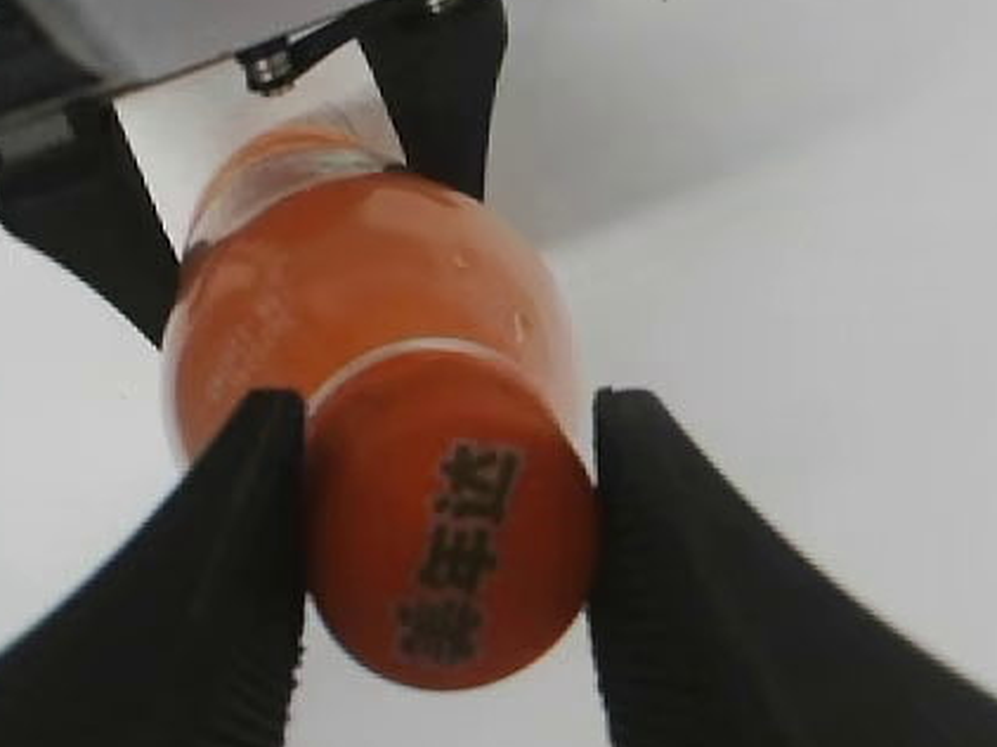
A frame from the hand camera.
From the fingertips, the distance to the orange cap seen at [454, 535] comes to 0.013 metres.
